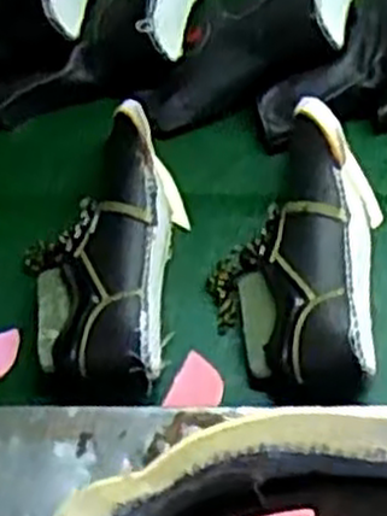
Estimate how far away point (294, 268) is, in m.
0.841
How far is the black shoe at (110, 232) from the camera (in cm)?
89.2
